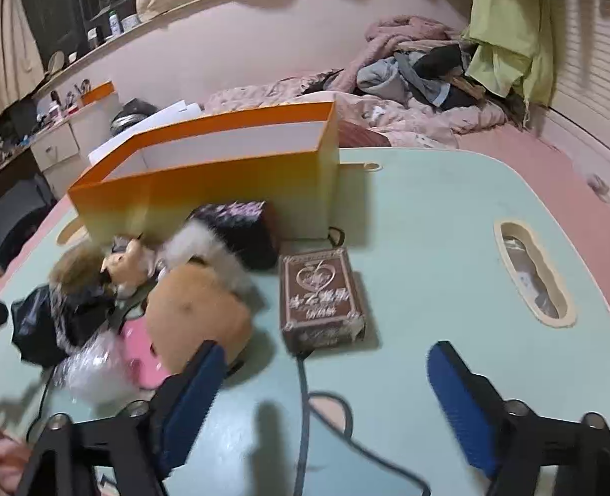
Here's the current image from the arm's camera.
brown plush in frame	Yep.
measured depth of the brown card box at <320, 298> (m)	0.14
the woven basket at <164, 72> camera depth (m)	Woven basket not visible.
